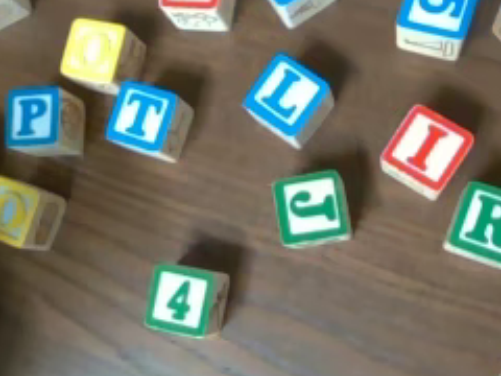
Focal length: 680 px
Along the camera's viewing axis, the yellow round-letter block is 13 inches out.
